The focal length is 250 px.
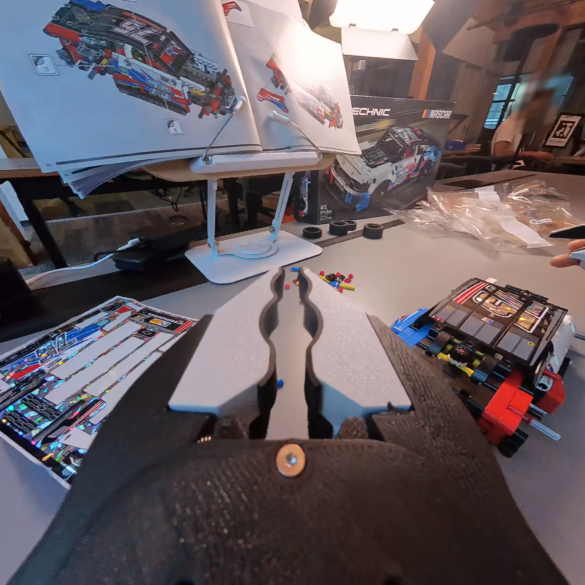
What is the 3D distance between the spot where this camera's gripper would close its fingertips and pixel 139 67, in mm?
286

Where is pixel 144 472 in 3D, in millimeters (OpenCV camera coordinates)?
(-29, 36, 48)

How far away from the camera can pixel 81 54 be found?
0.753 ft

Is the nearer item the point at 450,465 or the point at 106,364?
the point at 450,465

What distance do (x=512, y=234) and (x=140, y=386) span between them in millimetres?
666

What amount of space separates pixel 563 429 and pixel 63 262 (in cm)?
215.0

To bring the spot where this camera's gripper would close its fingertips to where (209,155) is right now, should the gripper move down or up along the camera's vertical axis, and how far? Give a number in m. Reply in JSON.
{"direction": "up", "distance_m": 0.150}

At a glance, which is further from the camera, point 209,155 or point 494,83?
point 494,83

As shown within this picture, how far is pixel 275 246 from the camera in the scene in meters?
0.48

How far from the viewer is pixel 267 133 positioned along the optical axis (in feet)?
1.15

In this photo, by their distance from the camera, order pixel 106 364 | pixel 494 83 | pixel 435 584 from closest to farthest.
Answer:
pixel 435 584 < pixel 106 364 < pixel 494 83

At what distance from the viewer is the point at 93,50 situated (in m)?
0.23

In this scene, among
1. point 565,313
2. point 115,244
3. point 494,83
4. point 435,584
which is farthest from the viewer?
point 494,83

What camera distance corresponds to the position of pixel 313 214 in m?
0.61

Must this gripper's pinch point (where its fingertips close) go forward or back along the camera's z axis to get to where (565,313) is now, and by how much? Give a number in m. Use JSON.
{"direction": "forward", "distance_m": 0.048}

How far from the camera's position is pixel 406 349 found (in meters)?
0.08

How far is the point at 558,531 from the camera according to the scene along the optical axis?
0.462 ft

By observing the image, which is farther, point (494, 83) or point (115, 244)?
point (494, 83)

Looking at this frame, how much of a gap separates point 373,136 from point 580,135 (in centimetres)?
367.9

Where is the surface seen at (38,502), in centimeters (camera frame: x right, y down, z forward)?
(-15.4, 12.8, 14.9)

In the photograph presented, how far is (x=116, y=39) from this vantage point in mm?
241

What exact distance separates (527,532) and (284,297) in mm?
306

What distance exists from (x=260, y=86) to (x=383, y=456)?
17.07 inches

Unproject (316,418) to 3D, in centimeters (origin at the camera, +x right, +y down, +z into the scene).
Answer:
(1.9, 10.0, 19.5)

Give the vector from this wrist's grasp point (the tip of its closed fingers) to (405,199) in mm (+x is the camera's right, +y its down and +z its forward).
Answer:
(320, -249, 540)

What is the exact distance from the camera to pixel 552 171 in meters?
2.08

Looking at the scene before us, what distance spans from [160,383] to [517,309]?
0.862 ft
